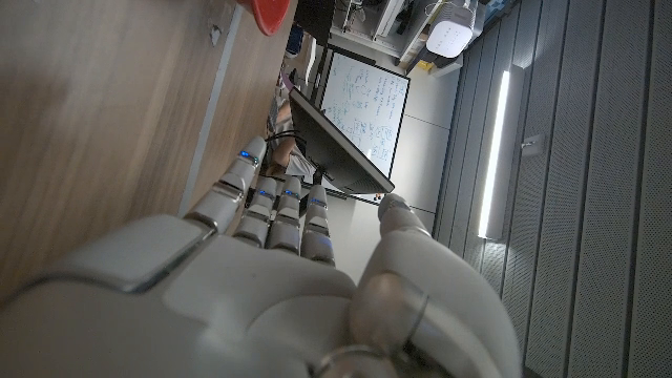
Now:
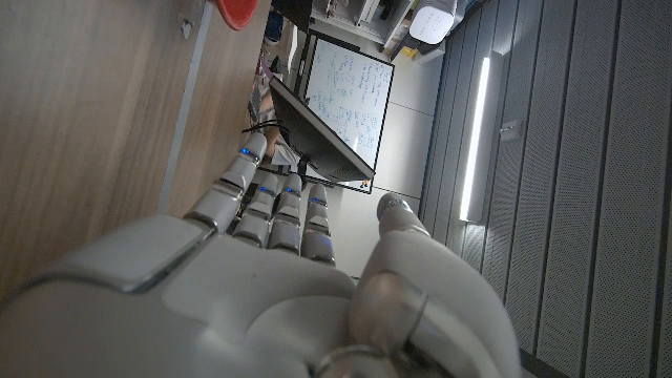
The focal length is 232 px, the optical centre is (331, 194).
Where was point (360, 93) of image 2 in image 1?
[375, 106]
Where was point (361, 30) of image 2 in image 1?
[377, 44]
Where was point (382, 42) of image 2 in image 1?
[398, 56]
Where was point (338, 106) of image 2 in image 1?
[353, 118]
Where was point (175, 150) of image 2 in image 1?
[197, 160]
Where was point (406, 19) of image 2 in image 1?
[423, 33]
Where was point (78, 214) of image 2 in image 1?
[93, 229]
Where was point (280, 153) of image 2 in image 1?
[295, 164]
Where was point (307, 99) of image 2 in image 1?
[322, 110]
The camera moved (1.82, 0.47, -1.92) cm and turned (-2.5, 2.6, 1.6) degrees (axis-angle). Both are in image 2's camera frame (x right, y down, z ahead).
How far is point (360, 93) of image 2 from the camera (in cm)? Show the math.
In image 1: (375, 106)
Lens distortion: small, but non-square pixels can throw off triangulation
Depth by eye ≈ 213.6 cm
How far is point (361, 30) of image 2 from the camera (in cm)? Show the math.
In image 1: (377, 44)
Lens distortion: small, but non-square pixels can throw off triangulation
Depth by eye ≈ 218.4 cm
